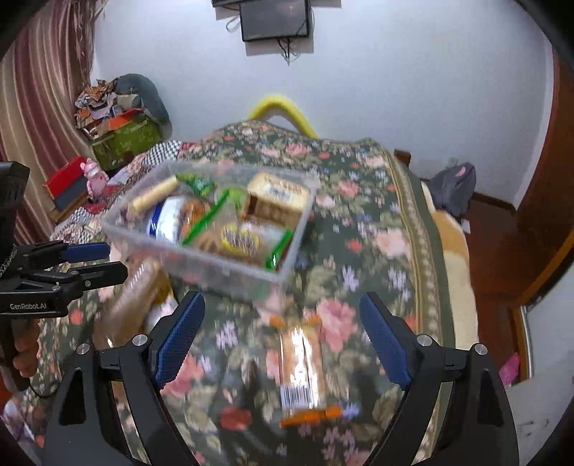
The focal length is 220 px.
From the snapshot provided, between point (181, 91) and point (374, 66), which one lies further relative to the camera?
point (181, 91)

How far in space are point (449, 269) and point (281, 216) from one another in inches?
9.67

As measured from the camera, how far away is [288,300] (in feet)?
0.762

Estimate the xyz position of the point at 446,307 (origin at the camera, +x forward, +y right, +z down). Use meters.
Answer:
(0.204, 0.201, 0.084)

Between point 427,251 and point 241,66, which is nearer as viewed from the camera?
point 427,251

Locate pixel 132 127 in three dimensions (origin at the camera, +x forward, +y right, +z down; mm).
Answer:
(1188, -1070, -801)

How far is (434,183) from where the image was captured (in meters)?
1.090

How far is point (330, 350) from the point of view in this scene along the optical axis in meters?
0.190

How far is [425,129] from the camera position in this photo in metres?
1.077

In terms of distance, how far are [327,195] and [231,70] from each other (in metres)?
1.288

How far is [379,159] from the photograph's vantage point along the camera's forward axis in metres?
0.471

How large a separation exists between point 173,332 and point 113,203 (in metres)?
0.944

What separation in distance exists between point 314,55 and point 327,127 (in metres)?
0.490

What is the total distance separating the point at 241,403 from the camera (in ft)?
0.515

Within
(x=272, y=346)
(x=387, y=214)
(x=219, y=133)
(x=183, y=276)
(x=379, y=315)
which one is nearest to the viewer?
(x=379, y=315)

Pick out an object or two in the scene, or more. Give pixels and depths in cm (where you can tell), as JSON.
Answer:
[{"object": "clear plastic tub", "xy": [287, 267]}, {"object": "orange-ended snack packet", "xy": [303, 373], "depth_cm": 15.8}, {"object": "brown packet", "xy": [133, 301], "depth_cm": 16.3}, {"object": "floral bedspread", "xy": [362, 215], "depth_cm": 33.7}, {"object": "tan wrapped block", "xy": [276, 197], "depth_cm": 25.4}]

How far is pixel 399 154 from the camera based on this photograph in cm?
69.6

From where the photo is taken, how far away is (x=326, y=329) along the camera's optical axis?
0.206 m
